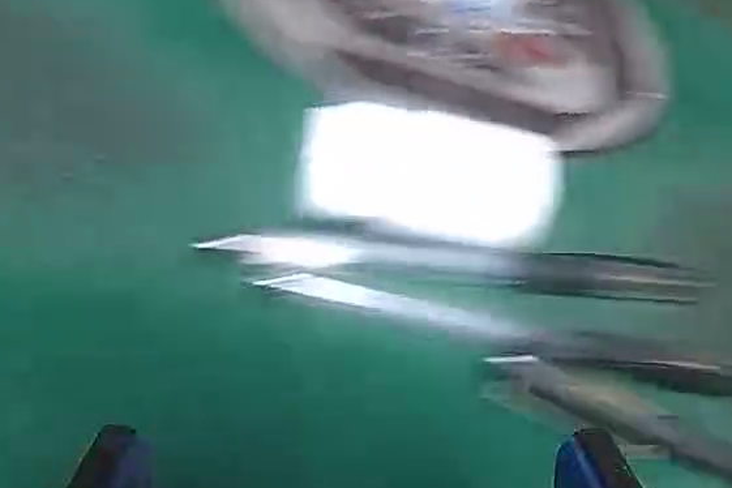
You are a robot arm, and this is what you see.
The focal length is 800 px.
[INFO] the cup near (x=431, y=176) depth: 24.1 cm
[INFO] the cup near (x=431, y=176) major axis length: 8.5 cm
